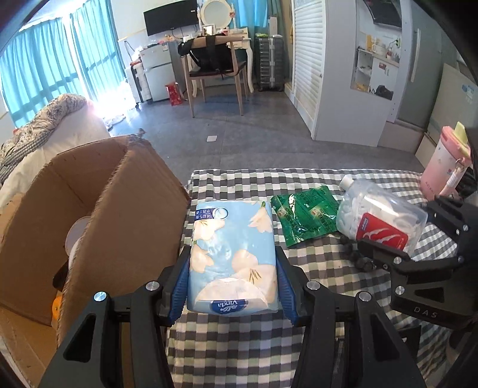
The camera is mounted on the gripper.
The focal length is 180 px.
Dragging both straight at the camera, does the blue flowered tissue pack reach it after the green packet seen at [305, 218]? -> No
Tallying items from right to left across the image, does the blue flowered tissue pack get tallied before the green packet seen at [305, 218]? -> No
Splitting the picture with one vertical line so the green packet seen at [305, 218] and the blue flowered tissue pack land on different sides, which side gets the green packet seen at [305, 218]: left or right? -> Right
If a second camera were placed far out along the first camera's view direction, facing back at it, which object would it see as closer, the blue flowered tissue pack or the green packet seen at [305, 218]? -> The green packet
